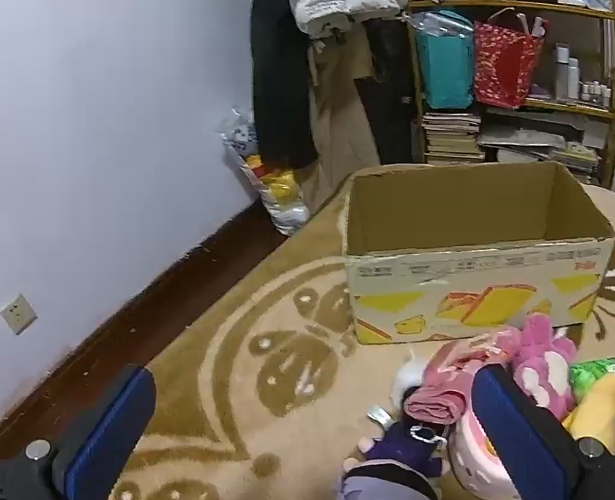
> Report the depth value at the spot at 375,425. Give it in centimetres. Just the number.
27.9
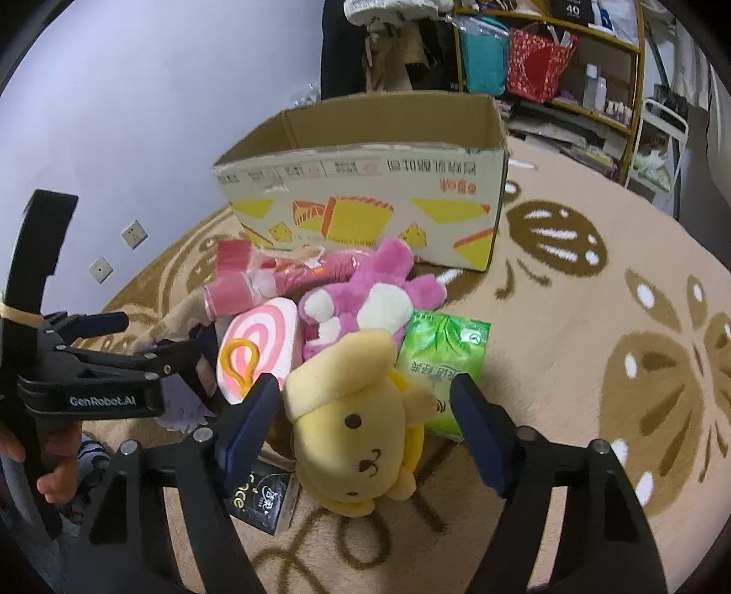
> Report the depth value at the spot at 407,505. Give it in centimetres. Just the number.
13.6
